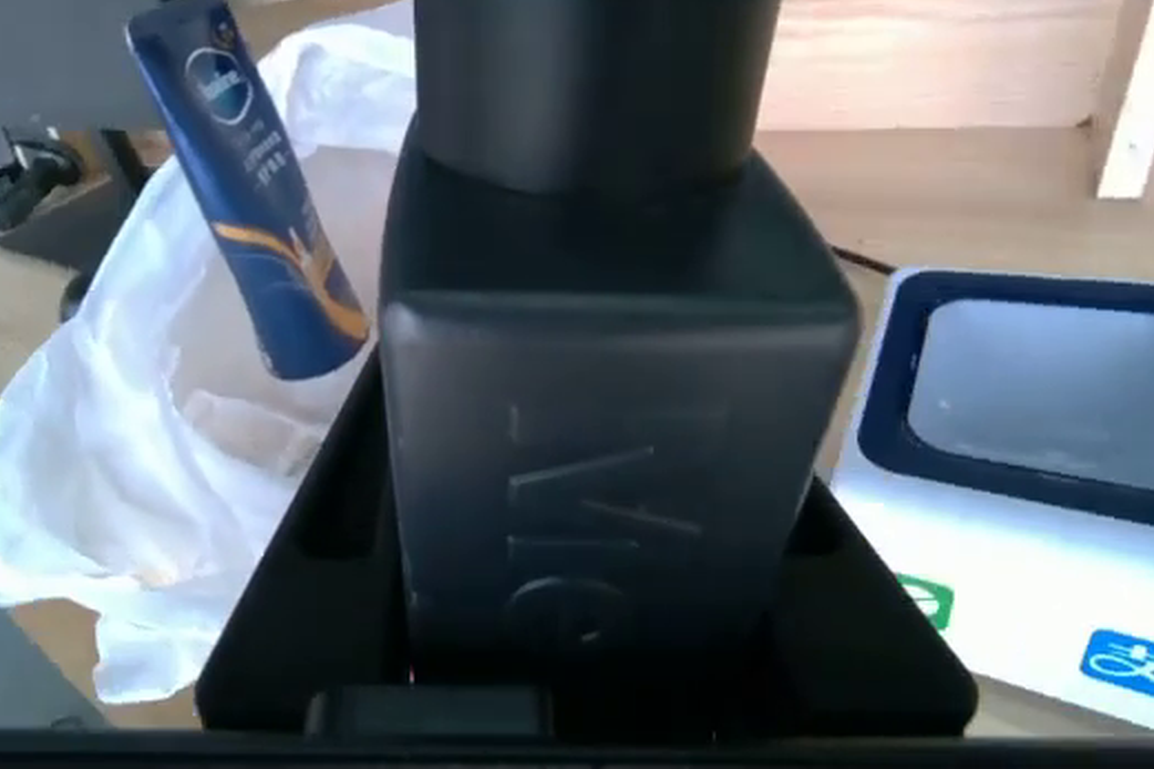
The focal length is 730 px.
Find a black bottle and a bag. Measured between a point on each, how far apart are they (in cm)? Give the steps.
Black bottle: at (619, 306), depth: about 5.3 cm
Bag: at (147, 444), depth: about 26.7 cm
Difference across the image: about 13.9 cm
Depth difference = 26.7 - 5.3 = 21.4 cm
Distance = sqrt(difference across the image^2 + depth difference^2) = sqrt(13.9^2 + 21.4^2) = 25.5 cm
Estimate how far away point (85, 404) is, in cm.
26.8
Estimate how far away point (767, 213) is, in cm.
6.3
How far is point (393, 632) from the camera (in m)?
0.07
